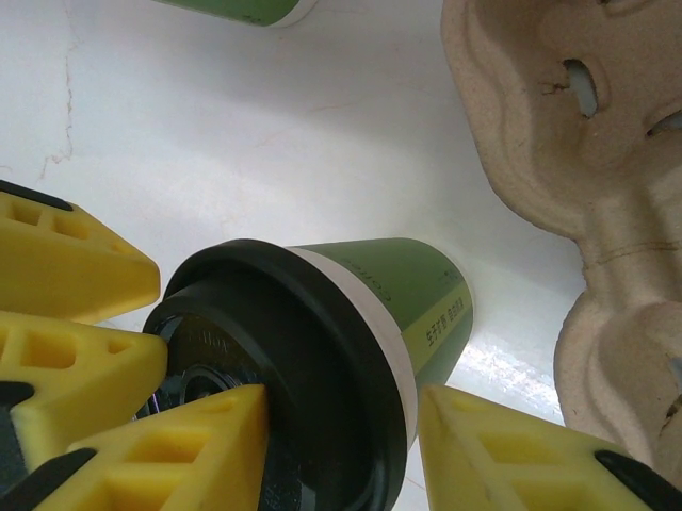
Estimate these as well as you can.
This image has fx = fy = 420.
**Question:** Is the spot at pixel 102,338 nearer to the point the photo was taken from than the cup at 395,287?
**Answer:** yes

**Question:** closest to cam between the spot at pixel 437,97 and the spot at pixel 618,88?
**Answer:** the spot at pixel 618,88

**Question:** What distance is the spot at pixel 220,247 from the camera at in centimeters? No need to be exact. Write numbers in words.
**Answer:** twelve centimetres

**Question:** Estimate depth: the spot at pixel 427,340. (in centimeters) No need to be exact. Write numbers in words.
**Answer:** thirteen centimetres

**Question:** What is the true 3D distance from the cup at 395,287 to the spot at pixel 220,247 in centimeters? No need to be exact. Write numbers in words.
**Answer:** six centimetres

**Question:** Depth estimate for the spot at pixel 60,398, please. (in centimeters) No need to be exact. Write numbers in words.
**Answer:** eight centimetres

**Question:** What depth does the camera see the spot at pixel 561,459 at in centimeters? No need to be exact. Write numbers in words.
**Answer:** six centimetres

